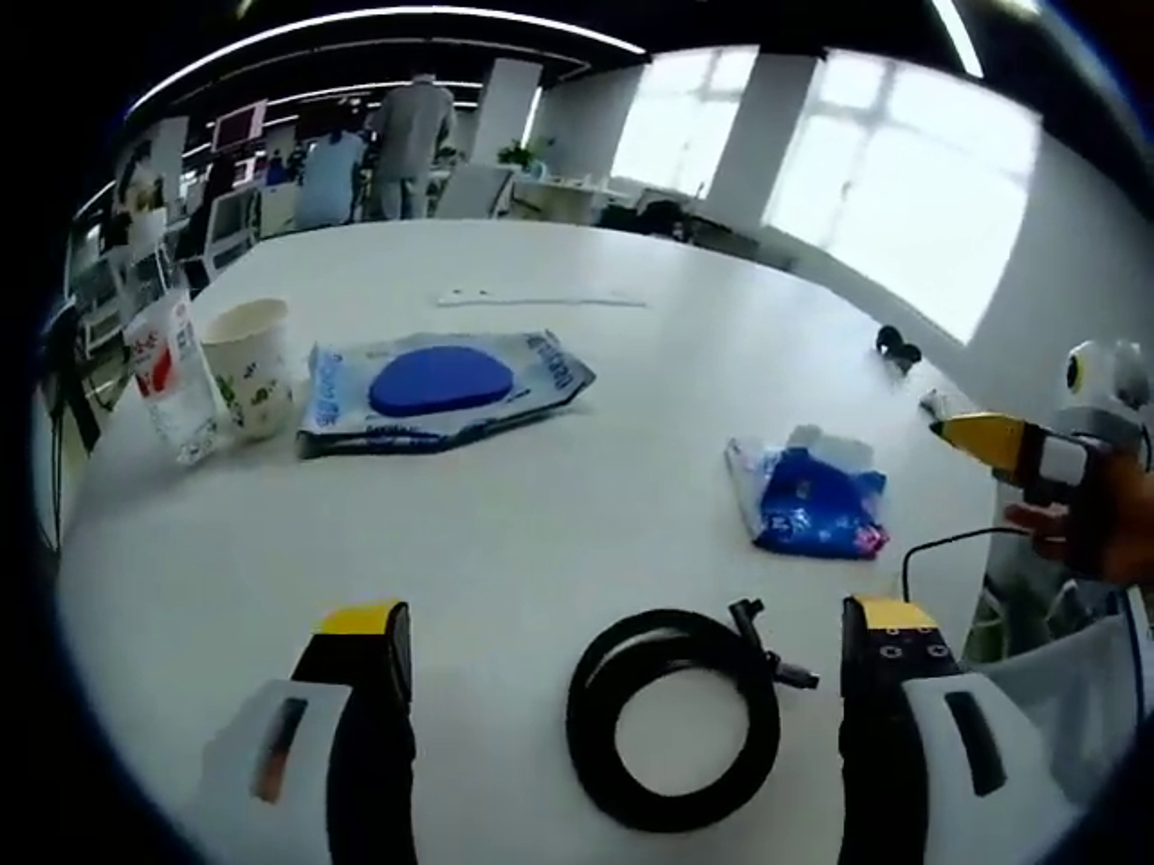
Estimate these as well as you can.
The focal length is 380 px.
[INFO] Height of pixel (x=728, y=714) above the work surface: 0.0 cm
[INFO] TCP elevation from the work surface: 5.7 cm
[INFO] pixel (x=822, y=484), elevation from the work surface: 2.4 cm
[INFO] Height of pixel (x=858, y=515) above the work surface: 1.5 cm
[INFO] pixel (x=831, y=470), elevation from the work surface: 3.3 cm
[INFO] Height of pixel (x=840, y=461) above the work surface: 3.8 cm
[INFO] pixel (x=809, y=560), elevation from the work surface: 0.0 cm
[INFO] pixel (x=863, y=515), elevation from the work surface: 1.6 cm
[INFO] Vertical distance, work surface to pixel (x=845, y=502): 1.7 cm
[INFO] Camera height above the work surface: 17.4 cm
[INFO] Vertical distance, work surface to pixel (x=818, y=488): 2.0 cm
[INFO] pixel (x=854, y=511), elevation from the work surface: 1.6 cm
